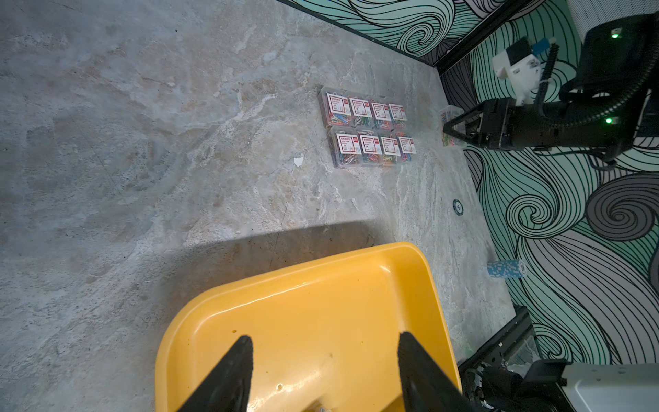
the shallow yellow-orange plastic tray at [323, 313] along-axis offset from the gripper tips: 0.162 m.
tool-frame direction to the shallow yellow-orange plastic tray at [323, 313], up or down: Down.
